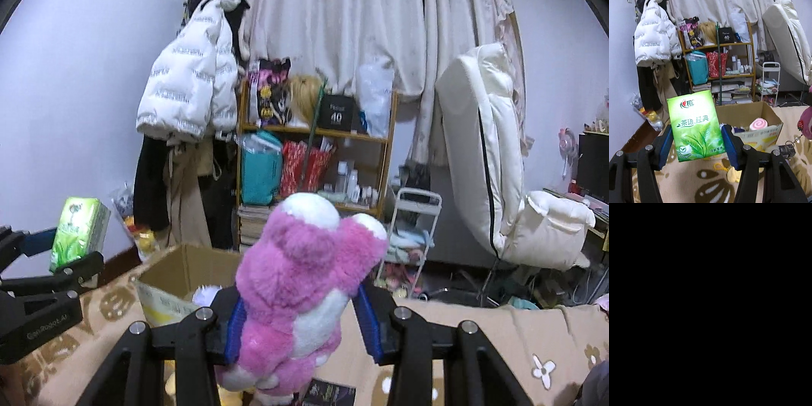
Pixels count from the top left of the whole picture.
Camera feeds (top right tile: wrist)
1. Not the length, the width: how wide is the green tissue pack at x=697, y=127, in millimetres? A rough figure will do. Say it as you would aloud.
Forty-nine millimetres.
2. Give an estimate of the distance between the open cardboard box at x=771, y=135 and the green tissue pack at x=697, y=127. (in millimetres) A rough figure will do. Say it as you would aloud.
Two hundred forty-six millimetres.
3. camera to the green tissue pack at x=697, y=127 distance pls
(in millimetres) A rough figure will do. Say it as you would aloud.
One hundred two millimetres.
